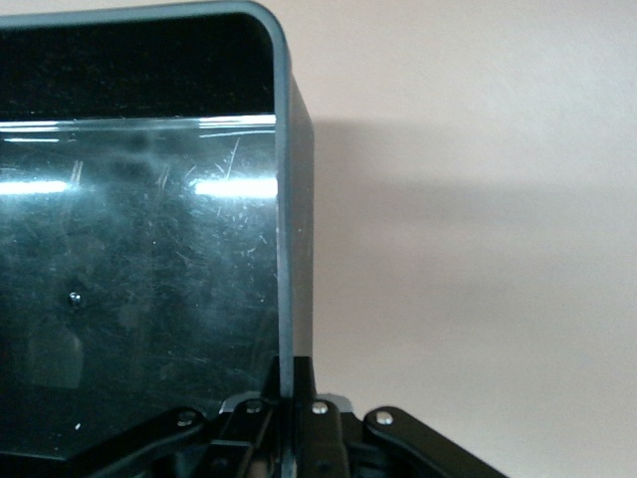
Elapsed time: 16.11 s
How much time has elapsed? 16.11 s have elapsed.
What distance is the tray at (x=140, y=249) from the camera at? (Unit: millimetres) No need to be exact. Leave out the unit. 244
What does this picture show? A black gripper is at the edge of a dark, shiny, scratched container with a grey rim, which sits on a plain pale surface.
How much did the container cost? I can't tell its price from the photo.
